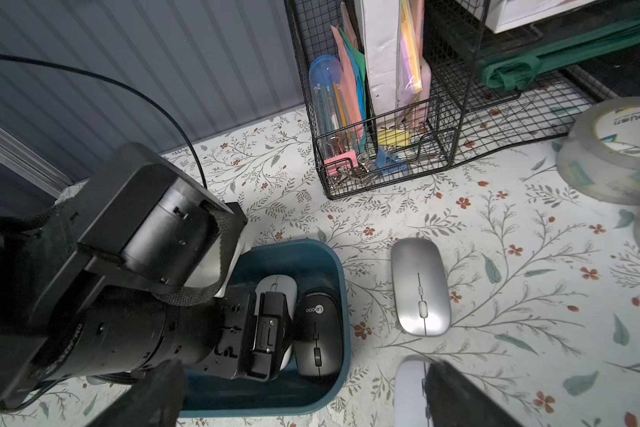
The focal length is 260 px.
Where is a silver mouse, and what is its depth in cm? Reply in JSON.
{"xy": [419, 281], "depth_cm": 28.8}
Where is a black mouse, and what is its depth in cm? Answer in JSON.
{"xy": [317, 320], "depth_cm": 28.9}
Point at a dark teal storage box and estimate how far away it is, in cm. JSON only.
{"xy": [304, 259], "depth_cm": 33.2}
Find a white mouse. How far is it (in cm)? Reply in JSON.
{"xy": [278, 283], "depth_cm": 33.8}
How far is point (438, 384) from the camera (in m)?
0.089
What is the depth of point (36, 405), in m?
0.379
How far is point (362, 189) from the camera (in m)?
0.402
